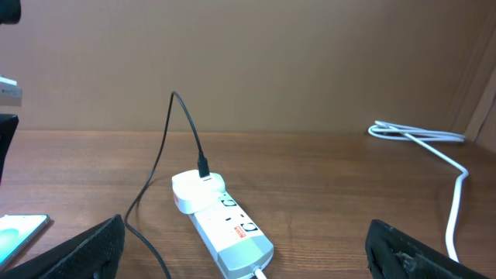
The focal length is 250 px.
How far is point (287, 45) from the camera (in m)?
0.566
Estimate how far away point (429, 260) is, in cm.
6.4
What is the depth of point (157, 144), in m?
0.582
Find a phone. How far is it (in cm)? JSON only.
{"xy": [21, 227], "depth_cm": 33.5}
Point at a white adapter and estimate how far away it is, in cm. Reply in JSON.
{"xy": [240, 246], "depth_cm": 28.9}
